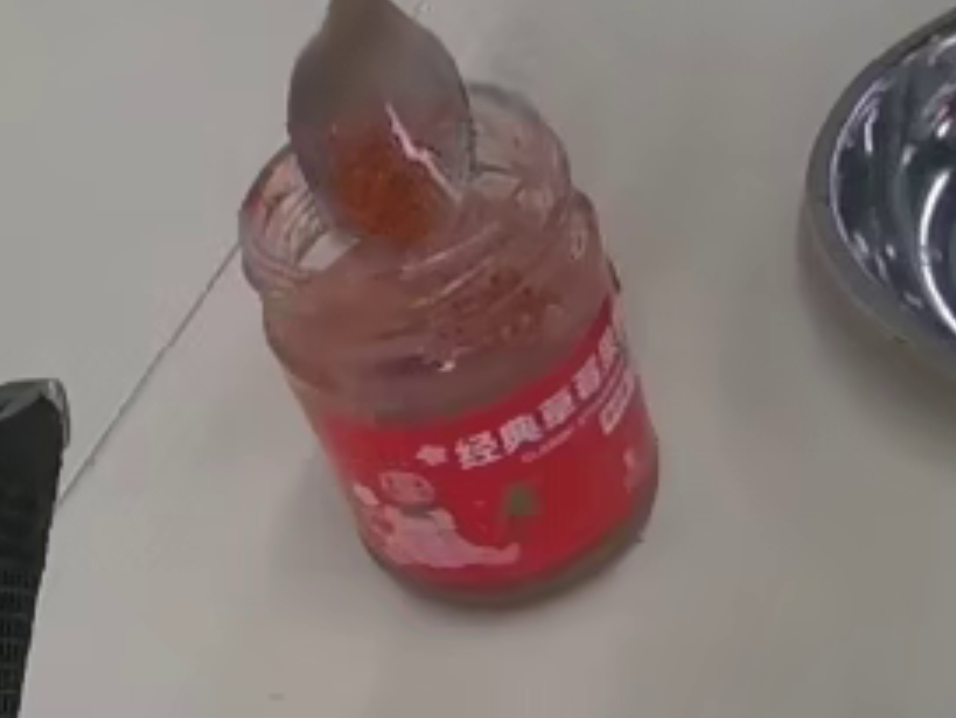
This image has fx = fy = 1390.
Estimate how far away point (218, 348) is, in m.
0.337
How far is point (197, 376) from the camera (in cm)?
33.1
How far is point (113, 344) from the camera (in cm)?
34.9
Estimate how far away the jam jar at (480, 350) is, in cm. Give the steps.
Physical size ~ 5.4 cm
Edges: (306, 409), (618, 305)
Size in the image = sqrt((618 - 306)**2 + (409 - 305)**2) = 329 px
Distance = focal length * physical size / size in the image = 1390 * 5.4 / 329 = 22.8 cm
